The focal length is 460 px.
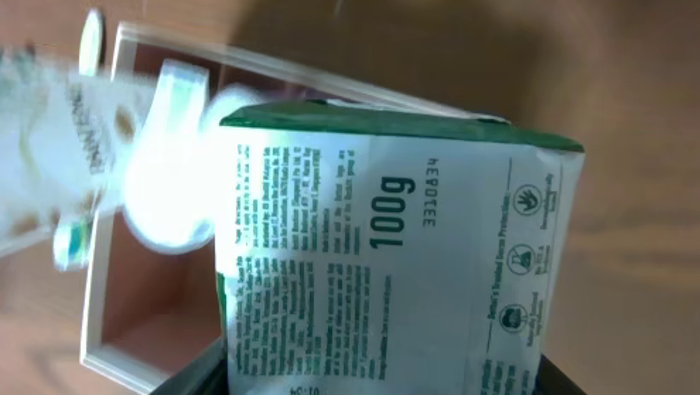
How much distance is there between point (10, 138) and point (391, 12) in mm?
203

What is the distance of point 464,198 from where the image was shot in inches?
2.61

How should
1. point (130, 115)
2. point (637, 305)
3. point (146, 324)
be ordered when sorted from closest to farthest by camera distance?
point (130, 115), point (637, 305), point (146, 324)

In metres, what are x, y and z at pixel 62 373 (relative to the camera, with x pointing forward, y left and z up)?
(0.413, 0.255, -0.156)

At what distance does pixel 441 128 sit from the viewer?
0.07 meters

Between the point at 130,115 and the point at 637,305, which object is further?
the point at 637,305

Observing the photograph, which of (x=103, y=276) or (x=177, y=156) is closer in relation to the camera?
(x=177, y=156)

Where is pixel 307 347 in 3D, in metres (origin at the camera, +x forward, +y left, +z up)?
(0.073, 0.007, -0.024)

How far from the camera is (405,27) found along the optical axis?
274mm

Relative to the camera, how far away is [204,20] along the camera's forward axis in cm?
31.2

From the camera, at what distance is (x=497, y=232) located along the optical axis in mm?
67

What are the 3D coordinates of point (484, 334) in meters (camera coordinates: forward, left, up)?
(0.071, -0.021, -0.022)

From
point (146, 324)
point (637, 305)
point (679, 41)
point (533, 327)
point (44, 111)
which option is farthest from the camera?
point (146, 324)

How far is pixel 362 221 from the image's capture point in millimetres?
68

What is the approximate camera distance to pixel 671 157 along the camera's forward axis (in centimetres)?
24.2

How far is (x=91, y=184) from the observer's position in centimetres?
17.3

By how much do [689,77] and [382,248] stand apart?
0.820 feet

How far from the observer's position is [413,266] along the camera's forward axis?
0.227 feet

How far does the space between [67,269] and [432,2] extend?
355 millimetres

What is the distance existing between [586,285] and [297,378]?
24.5 centimetres

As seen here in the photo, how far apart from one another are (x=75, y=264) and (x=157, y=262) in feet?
0.41

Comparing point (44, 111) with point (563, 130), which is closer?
point (44, 111)
